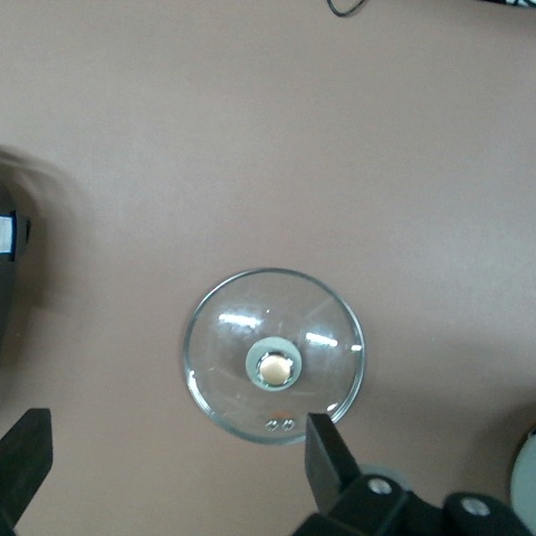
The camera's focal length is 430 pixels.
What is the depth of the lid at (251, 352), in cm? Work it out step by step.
Actual span ≈ 24.2 cm
Edges: (184, 344), (363, 367)
Span in the image = sqrt((363 - 184)^2 + (367 - 344)^2) = 180 px
Distance = focal length * actual span / span in the image = 430 * 24.2 / 180 = 57.8 cm
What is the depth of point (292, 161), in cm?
56.9
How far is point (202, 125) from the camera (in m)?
0.577
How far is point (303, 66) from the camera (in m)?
0.561
